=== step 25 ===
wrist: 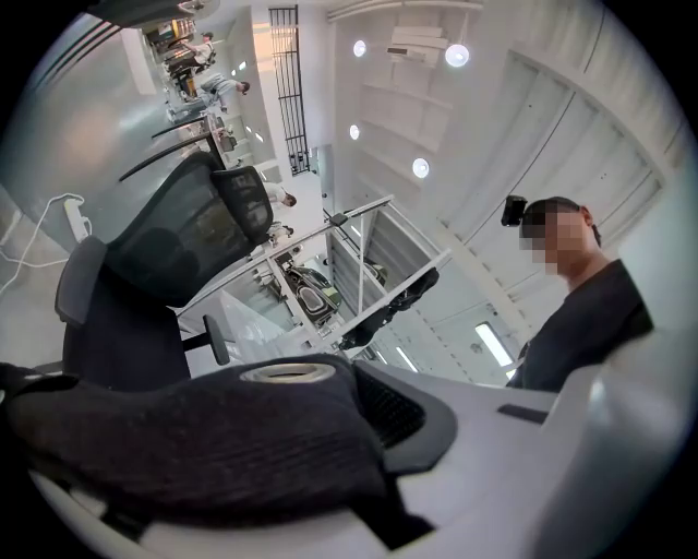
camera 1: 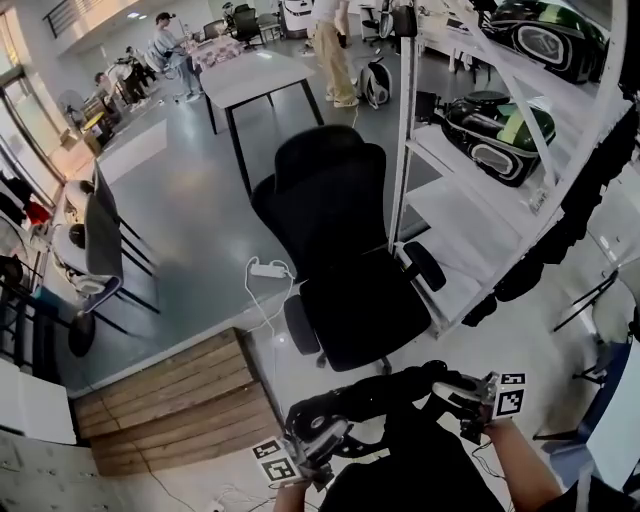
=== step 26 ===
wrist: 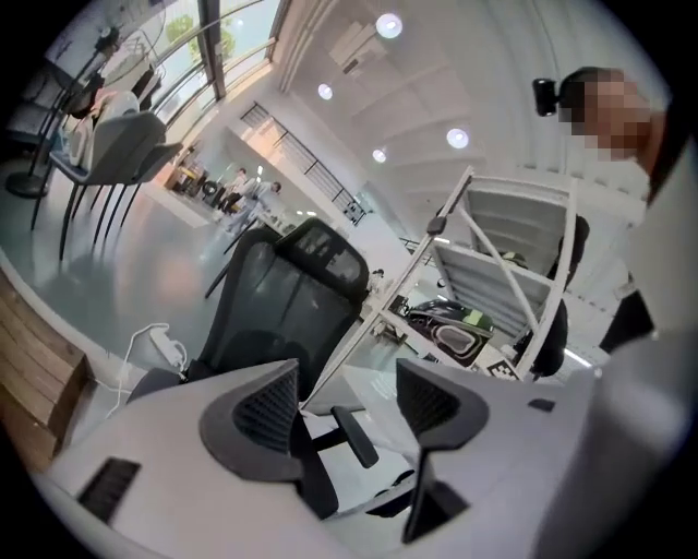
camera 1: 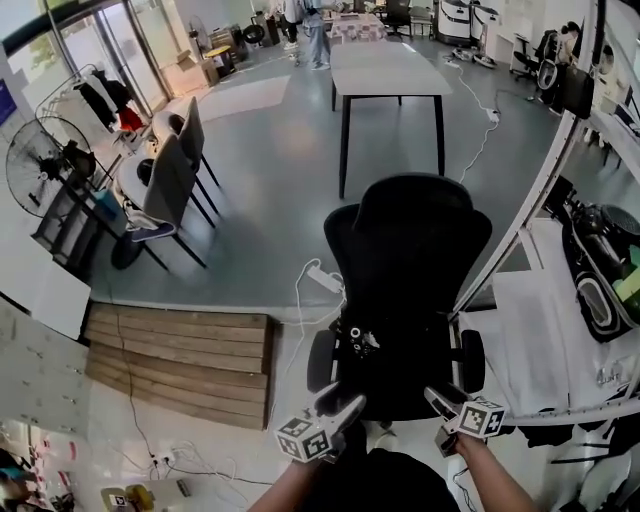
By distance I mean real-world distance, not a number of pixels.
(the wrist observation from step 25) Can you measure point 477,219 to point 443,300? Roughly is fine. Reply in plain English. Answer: Straight line: 152 centimeters.
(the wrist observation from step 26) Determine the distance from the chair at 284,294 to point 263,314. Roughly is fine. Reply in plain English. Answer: 9 centimeters
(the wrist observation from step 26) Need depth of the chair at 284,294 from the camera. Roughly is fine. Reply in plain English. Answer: The depth is 52 centimeters.
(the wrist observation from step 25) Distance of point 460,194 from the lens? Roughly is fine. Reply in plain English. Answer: That's 146 centimeters.
